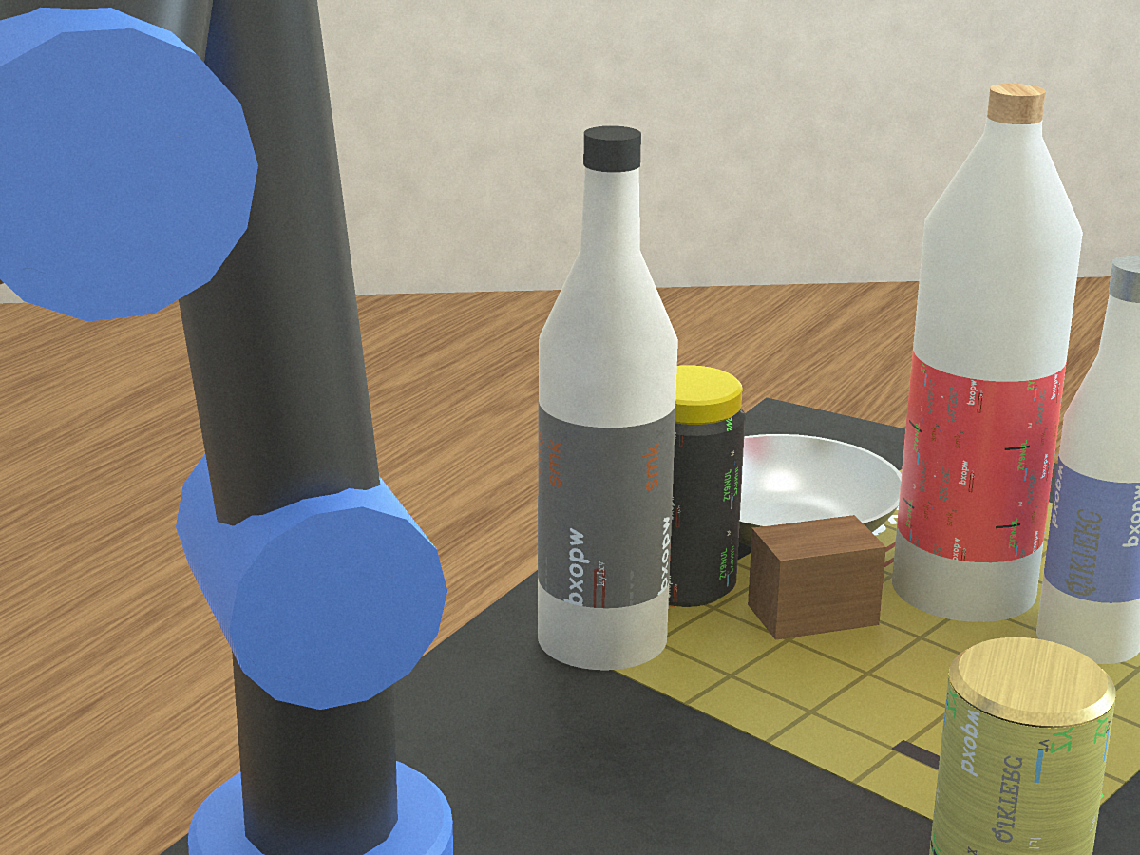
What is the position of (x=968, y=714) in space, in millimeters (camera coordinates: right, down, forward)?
(178, 128, 821)

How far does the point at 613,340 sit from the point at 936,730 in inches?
10.74

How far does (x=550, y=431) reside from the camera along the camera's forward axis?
1004 mm

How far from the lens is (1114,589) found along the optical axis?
40.86 inches

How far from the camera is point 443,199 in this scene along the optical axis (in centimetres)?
386.3

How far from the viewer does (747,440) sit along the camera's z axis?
1254mm

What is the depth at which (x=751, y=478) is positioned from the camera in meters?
1.249

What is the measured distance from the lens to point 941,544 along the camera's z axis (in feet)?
3.571

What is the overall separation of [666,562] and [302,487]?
0.342 metres

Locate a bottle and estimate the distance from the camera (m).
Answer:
(987, 373), 1.038 m

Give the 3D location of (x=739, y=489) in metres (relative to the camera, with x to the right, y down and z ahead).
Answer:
(0.101, 0.037, 1.099)

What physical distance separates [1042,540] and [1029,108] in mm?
264

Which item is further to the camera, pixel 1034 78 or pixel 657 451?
pixel 1034 78

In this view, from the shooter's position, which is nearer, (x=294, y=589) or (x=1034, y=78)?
(x=294, y=589)

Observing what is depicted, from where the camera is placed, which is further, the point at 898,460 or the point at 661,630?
the point at 898,460

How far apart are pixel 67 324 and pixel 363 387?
3.130 m

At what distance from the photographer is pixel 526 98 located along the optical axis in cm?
379.6

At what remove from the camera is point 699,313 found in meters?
3.840
